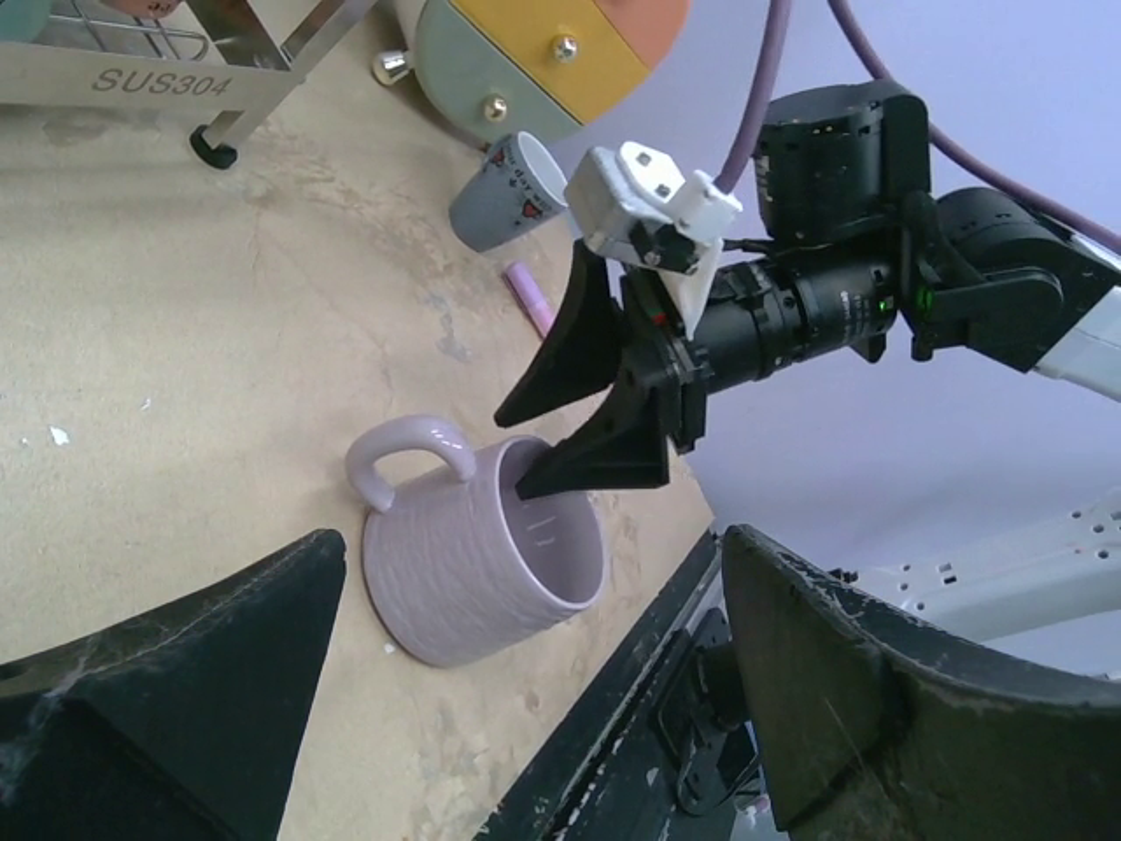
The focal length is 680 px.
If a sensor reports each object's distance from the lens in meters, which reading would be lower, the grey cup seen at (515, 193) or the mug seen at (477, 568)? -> the mug
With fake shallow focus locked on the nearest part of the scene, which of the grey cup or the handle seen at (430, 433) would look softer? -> the grey cup
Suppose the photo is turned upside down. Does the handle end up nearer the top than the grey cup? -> yes
